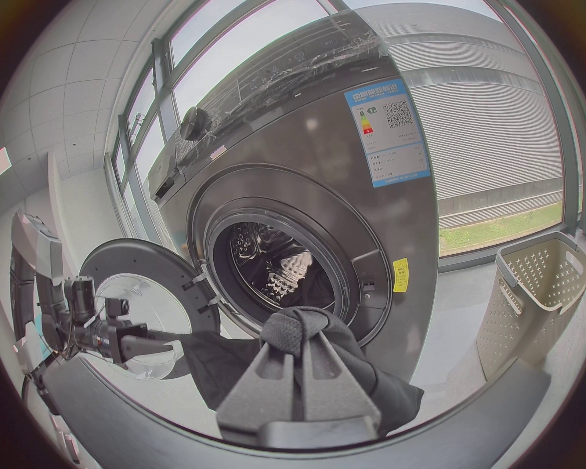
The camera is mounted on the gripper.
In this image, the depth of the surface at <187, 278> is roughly 35 centimetres.
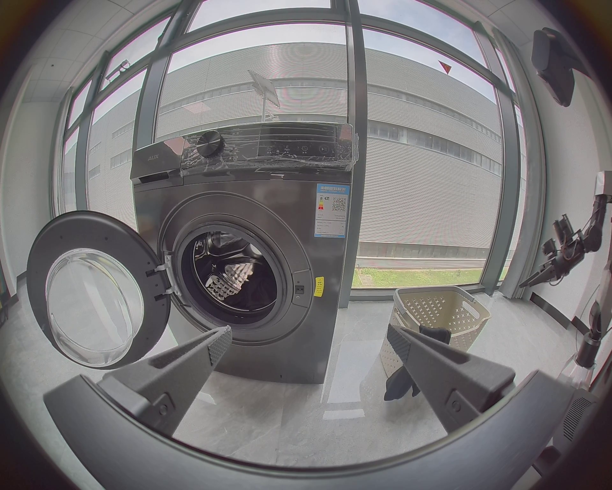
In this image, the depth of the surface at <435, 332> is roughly 36 centimetres.
